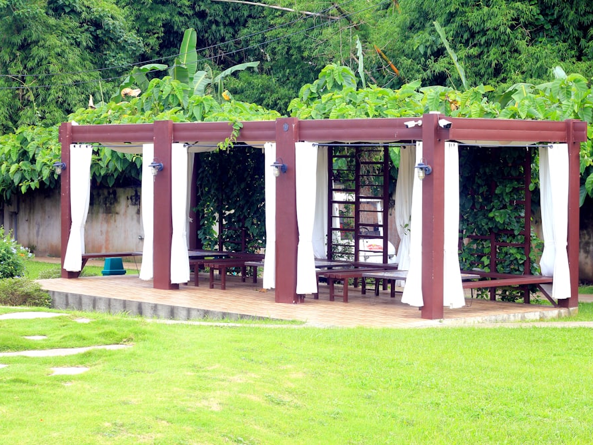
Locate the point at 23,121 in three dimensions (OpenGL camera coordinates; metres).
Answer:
(-8.00, 2.97, -26.66)

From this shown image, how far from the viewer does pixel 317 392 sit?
7.19 metres

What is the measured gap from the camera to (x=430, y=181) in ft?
37.0

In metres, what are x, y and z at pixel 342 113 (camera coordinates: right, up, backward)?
(0.74, 1.76, -14.76)

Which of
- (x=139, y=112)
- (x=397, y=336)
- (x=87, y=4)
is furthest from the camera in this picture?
(x=87, y=4)

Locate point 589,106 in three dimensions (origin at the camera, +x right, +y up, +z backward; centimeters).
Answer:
(533, 211, -1666)

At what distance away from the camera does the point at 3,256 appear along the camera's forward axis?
15.6 meters

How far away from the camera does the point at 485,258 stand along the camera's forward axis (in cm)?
1376

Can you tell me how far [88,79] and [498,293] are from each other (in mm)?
16720

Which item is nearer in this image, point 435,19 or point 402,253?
point 402,253

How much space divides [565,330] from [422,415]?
172 inches

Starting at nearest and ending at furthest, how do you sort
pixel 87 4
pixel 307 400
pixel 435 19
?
pixel 307 400 < pixel 435 19 < pixel 87 4

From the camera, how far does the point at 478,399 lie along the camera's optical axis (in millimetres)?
7228

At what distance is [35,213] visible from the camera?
23.5m

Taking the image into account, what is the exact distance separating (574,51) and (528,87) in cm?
496

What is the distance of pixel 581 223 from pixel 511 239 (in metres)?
5.24

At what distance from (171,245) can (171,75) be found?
7276 mm

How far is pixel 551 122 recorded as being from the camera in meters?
12.3

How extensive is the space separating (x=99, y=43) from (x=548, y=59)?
1432 cm

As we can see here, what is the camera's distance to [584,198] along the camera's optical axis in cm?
1765

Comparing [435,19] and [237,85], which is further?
[237,85]

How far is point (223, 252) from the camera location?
16.0m

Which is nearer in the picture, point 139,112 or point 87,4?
point 139,112
